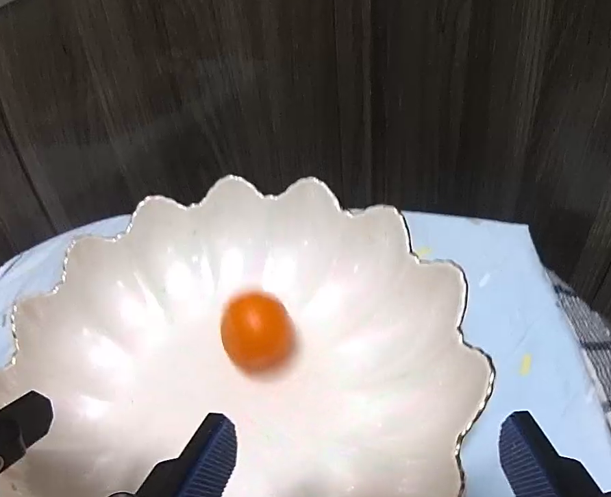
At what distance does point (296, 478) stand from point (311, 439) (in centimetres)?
2.6

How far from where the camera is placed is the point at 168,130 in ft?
1.54

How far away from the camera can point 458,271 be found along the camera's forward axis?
211 mm

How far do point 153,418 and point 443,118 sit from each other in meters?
0.40

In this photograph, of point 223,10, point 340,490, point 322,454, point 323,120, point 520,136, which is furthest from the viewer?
point 323,120

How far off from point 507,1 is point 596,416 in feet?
1.08

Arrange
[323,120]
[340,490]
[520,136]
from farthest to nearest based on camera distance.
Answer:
[323,120]
[520,136]
[340,490]

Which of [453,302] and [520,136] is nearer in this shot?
[453,302]

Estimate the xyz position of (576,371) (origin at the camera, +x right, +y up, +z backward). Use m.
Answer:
(0.169, -0.075, -0.217)

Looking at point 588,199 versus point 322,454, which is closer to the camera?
point 322,454

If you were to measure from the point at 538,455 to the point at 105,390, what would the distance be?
0.27m

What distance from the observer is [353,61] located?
1.703 ft

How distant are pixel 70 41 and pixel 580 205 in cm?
51.5

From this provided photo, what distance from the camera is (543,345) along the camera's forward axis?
0.783 feet

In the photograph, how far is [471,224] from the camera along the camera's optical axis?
0.34 meters

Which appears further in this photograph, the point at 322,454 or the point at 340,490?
the point at 322,454

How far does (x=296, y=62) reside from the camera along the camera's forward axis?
1.603ft

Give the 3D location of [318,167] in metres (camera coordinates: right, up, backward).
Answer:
(0.016, 0.116, -0.597)

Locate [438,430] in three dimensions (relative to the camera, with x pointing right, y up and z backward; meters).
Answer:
(0.060, -0.084, -0.176)

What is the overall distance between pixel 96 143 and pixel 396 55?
364 mm

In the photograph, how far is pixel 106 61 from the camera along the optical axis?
1.277ft

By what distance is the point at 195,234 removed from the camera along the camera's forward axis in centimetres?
30.9

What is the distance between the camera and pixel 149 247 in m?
0.30
